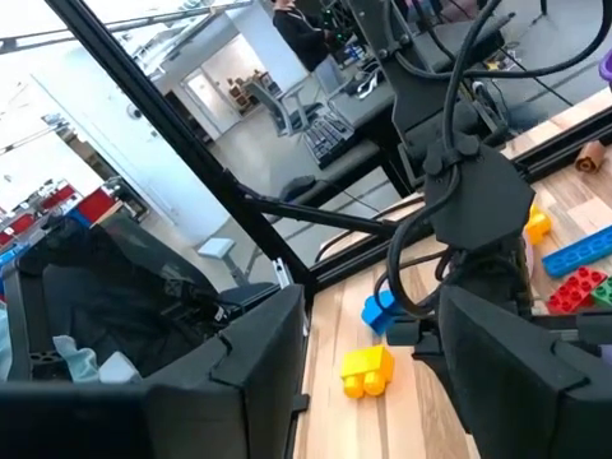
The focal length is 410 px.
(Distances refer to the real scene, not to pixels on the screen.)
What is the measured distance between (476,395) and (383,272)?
2.154 ft

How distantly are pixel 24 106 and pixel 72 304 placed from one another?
12.691ft

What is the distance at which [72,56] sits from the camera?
3.807 metres

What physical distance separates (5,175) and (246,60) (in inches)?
111.00

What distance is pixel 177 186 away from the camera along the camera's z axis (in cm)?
416.1

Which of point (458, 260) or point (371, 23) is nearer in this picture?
point (458, 260)

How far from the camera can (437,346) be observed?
328 mm

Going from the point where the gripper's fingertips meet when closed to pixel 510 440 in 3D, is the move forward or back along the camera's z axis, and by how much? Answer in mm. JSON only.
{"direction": "back", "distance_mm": 38}

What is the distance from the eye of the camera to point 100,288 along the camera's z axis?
1.530 metres

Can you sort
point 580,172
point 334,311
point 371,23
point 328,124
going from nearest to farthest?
point 371,23, point 580,172, point 334,311, point 328,124

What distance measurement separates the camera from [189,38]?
492.7cm

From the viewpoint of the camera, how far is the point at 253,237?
76.0 cm

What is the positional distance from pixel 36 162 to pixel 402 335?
496.1 cm

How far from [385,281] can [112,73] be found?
53.2 centimetres

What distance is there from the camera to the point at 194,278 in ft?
6.136

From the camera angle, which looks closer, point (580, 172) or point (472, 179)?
point (472, 179)

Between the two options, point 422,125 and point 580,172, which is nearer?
point 422,125

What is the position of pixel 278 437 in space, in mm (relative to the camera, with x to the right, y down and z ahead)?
(-5, 41, 82)

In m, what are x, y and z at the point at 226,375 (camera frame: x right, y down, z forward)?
(-0.012, 0.021, 0.061)

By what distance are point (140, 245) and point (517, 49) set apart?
3.420m

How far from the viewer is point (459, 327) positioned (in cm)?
8.9

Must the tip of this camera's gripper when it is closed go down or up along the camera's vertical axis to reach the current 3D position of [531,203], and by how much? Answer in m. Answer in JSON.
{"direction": "up", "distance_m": 0.035}

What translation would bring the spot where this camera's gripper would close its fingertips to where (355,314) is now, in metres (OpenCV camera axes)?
(0.064, 0.122, 0.580)

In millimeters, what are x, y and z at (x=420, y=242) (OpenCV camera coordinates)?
(204, 24, 726)

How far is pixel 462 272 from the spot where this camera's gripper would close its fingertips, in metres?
0.191

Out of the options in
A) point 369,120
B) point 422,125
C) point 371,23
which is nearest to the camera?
point 422,125

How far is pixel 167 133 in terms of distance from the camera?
0.674 metres
